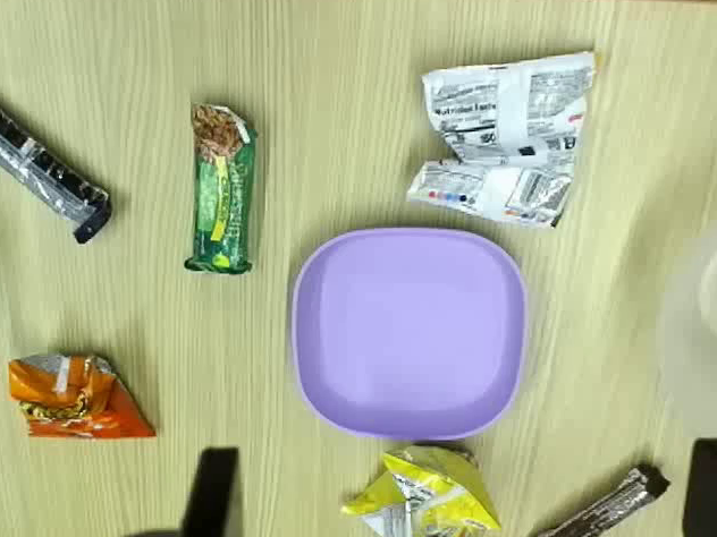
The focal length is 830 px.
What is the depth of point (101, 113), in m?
0.633
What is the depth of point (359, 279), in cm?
66.9
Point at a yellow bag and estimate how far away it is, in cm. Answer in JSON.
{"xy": [424, 506], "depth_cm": 68.3}
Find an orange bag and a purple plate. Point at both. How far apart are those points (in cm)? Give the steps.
Orange bag: pixel (72, 395), depth ~ 70.1 cm
Purple plate: pixel (410, 303), depth ~ 67.3 cm
Gap in the image plane ~ 29.3 cm
Depth gap = 70.1 - 67.3 = 2.8 cm
Straight-line distance = sqrt(gap in the image plane**2 + depth gap**2) = sqrt(29.3**2 + 2.8**2) = 29.4 cm
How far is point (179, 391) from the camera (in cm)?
74.1
